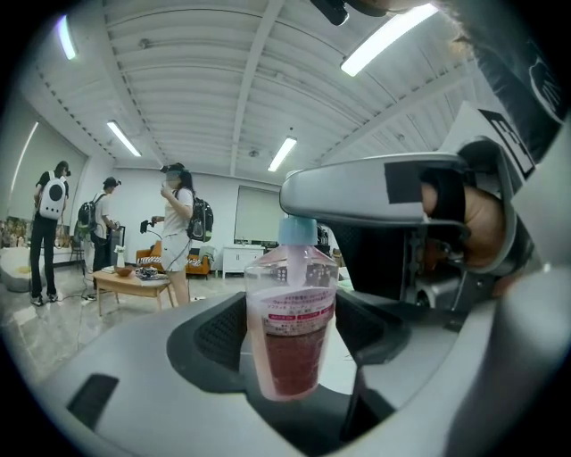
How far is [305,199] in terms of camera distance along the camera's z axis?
7.1 cm

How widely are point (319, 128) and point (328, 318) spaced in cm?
271.2

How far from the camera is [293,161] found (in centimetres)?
309.1

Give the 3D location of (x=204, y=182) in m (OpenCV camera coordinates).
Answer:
(-2.282, -1.256, 3.274)

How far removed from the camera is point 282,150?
87.61 inches

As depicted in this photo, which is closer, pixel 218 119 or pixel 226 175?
pixel 218 119

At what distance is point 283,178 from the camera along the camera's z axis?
13.328 feet

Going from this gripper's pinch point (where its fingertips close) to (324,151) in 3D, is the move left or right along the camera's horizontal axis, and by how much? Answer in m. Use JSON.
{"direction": "right", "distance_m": 0.791}

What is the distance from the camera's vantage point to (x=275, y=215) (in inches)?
165.71

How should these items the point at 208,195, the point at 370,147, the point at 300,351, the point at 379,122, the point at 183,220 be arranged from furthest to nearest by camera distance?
the point at 208,195
the point at 370,147
the point at 379,122
the point at 183,220
the point at 300,351

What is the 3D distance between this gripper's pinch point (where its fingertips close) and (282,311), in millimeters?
46

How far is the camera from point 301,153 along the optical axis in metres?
2.817

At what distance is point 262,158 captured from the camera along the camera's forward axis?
118.12 inches

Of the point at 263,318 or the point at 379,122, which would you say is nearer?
the point at 263,318

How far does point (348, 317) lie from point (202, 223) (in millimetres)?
1415

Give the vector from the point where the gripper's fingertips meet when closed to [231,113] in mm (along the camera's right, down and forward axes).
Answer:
(-904, -1883, 1569)

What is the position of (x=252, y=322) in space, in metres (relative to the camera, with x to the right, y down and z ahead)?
(-0.022, 0.060, 0.074)

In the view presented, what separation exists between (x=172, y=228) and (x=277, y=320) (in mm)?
1375

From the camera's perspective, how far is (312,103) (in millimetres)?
1526

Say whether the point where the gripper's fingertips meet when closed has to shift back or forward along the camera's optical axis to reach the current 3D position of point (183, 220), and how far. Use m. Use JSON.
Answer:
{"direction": "forward", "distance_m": 0.917}

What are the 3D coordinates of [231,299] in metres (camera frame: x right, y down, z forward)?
(-0.034, 0.044, 0.073)

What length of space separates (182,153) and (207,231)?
9.143ft

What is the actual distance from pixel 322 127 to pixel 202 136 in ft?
7.506

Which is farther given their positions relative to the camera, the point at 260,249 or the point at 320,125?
the point at 260,249

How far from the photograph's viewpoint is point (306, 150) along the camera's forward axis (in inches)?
105.00

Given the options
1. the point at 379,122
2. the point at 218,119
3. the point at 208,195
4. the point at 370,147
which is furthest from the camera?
the point at 208,195

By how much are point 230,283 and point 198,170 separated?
299.5cm
